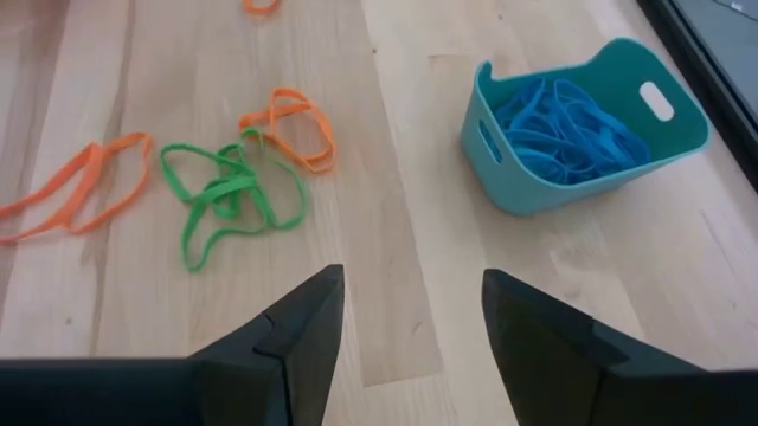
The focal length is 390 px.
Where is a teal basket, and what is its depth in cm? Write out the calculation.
Pixel: (624, 66)
Endpoints: (465, 152), (679, 84)
Apparent span = √((679 - 465)² + (152 - 84)²) = 225 px
True span ≈ 15.9 cm
Depth = focal length · true span / apparent span = 390 · 15.9 / 225 = 27.6 cm
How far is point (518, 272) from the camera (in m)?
0.26
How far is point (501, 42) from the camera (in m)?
0.35
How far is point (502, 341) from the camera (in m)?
0.09
